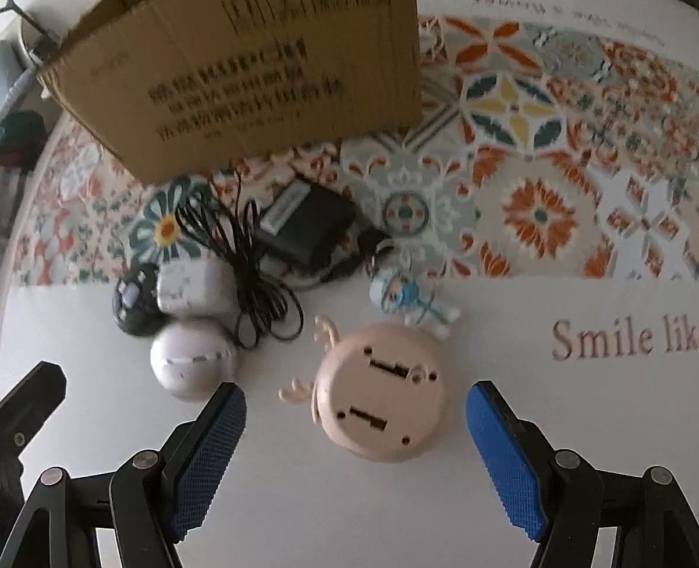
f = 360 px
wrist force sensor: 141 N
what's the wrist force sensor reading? The wrist force sensor reads 141 N.
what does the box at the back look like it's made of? Brown cardboard
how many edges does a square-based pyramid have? 8 edges
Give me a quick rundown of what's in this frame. A gripper with blue pads is over a table with a patterned cover, facing a round pink gadget with antlers, a small blue and white figure charm, a black adapter with a bundled cable, some small white and black items, and a box at the back.
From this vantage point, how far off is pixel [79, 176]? 32 cm.
